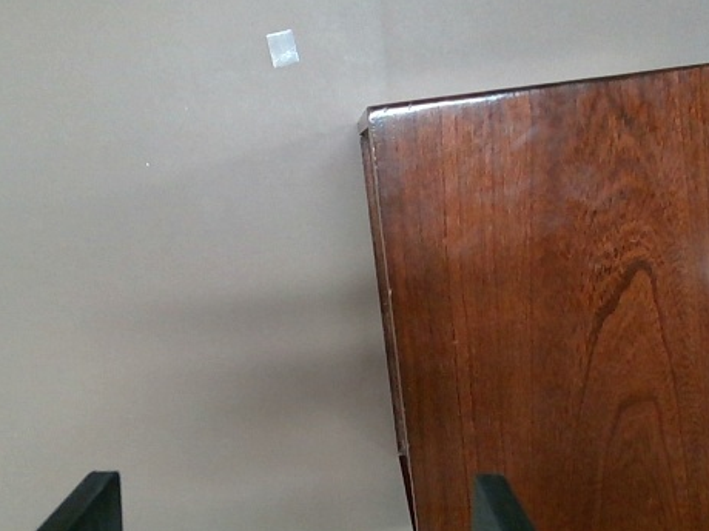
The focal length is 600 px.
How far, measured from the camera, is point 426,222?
1.192 feet

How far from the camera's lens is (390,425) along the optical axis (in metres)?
0.606

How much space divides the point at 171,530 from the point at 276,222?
343 mm

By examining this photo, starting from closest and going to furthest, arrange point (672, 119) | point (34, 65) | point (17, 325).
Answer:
point (672, 119) < point (34, 65) < point (17, 325)

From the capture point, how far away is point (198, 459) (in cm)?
60.3

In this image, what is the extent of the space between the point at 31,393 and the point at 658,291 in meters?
0.563

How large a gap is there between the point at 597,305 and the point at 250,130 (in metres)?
0.334

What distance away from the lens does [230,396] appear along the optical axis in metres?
0.592

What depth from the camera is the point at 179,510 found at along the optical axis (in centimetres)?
61.3

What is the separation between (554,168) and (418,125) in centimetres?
8.6

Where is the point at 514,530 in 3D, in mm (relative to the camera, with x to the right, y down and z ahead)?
(32, 53, 121)

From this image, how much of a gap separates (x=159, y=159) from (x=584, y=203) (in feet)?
1.223

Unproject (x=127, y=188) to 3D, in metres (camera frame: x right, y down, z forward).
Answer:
(-0.212, -0.072, 0.550)

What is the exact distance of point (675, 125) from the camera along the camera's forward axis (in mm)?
360

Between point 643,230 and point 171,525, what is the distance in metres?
0.531

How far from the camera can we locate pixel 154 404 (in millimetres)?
590

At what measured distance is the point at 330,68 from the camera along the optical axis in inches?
21.18

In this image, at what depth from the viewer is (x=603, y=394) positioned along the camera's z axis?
1.279ft

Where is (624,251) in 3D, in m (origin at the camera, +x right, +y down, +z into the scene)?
(0.167, -0.009, 0.373)

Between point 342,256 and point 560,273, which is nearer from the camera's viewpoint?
point 560,273

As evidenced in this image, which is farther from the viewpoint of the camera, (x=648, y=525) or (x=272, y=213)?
(x=272, y=213)

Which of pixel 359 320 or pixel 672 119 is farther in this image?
pixel 359 320

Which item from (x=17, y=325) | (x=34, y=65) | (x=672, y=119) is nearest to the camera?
(x=672, y=119)
